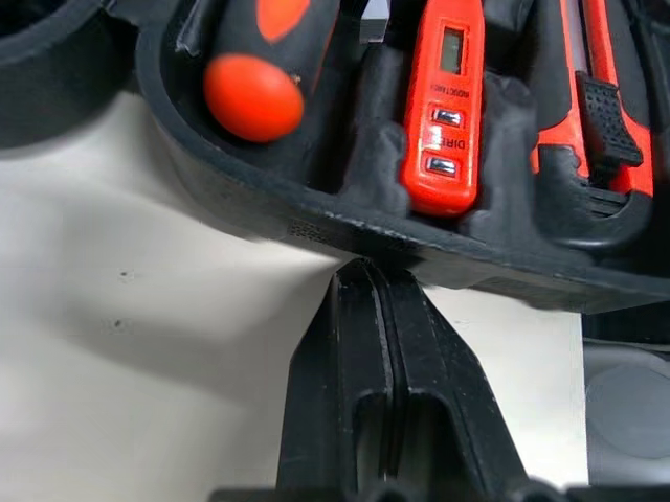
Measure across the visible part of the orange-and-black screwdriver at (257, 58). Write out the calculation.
Physical size ≈ 2.4 cm
Opposite edges: (214, 46), (317, 77)
Apparent size = √((317 - 214)² + (77 - 46)²) = 108 px
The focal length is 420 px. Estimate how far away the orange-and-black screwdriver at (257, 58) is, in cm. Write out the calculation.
Depth = focal length · physical size / apparent size = 420 · 2.4 / 108 = 9.3 cm
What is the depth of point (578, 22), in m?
0.131
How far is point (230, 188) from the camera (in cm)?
7.5
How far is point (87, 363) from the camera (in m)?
0.085
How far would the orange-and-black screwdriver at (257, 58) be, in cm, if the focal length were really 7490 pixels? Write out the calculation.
Depth = focal length · physical size / apparent size = 7490 · 2.4 / 108 = 166.4 cm
